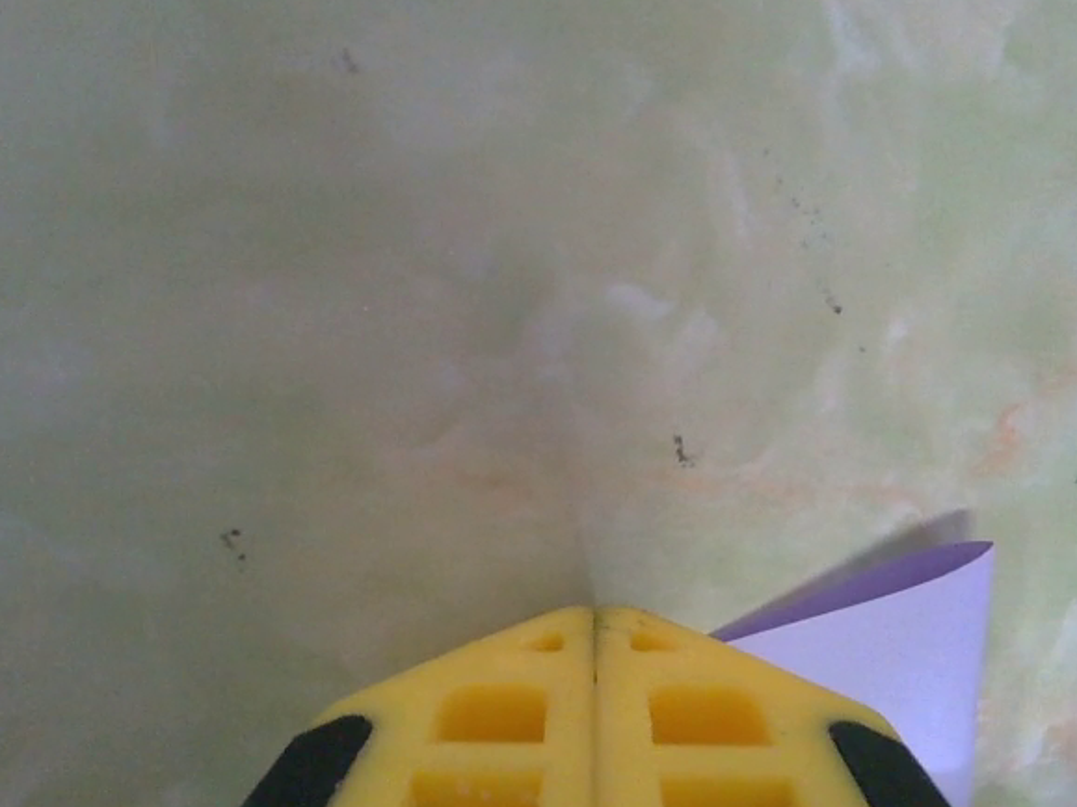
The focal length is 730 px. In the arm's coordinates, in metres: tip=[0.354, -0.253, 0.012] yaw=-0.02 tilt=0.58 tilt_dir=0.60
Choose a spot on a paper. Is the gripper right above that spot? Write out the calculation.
Paper: at (895, 640)
Going straight down, the gripper lands at: (596, 597)
Error right in the image ≈ 0.056 m
Error up in the image ≈ -0.020 m
Image right, in the arm's axes = (cos(yaw), sin(yaw)) = (cos(-0.02), sin(-0.02)) = (1.000, -0.020)
Image up, in the arm's axes = (-sin(yaw), cos(yaw)) = (0.020, 1.000)
Move = error right × image right + error up × image up = 0.056 × (1.000, -0.020) + (-0.020) × (0.020, 1.000) = (0.056, -0.021) m
New position = tip + move = (0.354, -0.253) + (0.056, -0.021) = (0.410, -0.274) m
Length of the move = √(0.056² + (-0.021)²) = 0.060 m
Lined up (within 0.02 m)? 0.060 ≥ 0.02, so no
